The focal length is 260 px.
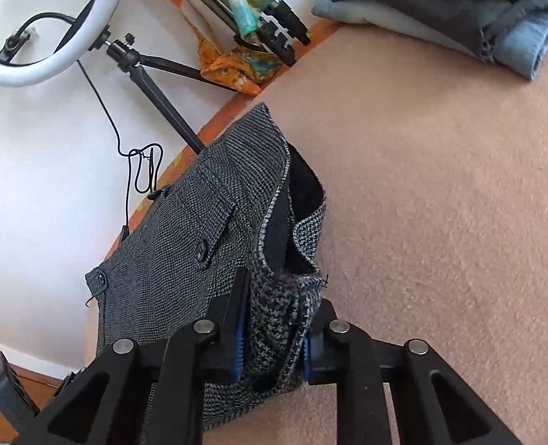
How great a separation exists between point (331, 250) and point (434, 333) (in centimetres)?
7.6

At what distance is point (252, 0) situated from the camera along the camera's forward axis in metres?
0.217

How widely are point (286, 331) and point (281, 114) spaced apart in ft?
0.730

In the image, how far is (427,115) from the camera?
13.9 cm

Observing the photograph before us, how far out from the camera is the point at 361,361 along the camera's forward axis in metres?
0.063

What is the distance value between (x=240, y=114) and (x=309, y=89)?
0.110 m

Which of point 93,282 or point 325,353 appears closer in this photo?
point 325,353

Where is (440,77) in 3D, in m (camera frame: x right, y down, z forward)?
(0.120, -0.101, 0.140)

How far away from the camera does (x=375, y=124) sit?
16.7 centimetres

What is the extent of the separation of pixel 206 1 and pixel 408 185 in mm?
321

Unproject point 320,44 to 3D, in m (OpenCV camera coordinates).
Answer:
(0.058, -0.217, 0.265)

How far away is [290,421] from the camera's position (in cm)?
11.8

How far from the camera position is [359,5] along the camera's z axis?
200mm

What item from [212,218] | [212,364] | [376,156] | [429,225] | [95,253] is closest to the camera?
[212,364]

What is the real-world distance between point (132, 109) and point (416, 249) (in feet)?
1.324

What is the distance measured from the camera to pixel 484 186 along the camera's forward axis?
0.333 ft

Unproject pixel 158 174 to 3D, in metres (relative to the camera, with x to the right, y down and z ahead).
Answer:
(-0.200, -0.083, 0.423)

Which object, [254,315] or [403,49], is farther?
[403,49]

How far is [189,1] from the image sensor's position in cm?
23.2

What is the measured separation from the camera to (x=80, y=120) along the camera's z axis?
0.309m

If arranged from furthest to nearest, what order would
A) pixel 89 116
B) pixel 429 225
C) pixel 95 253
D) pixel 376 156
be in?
1. pixel 95 253
2. pixel 89 116
3. pixel 376 156
4. pixel 429 225

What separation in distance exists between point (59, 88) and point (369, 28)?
43.4 centimetres

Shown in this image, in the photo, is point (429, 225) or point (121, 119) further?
point (121, 119)
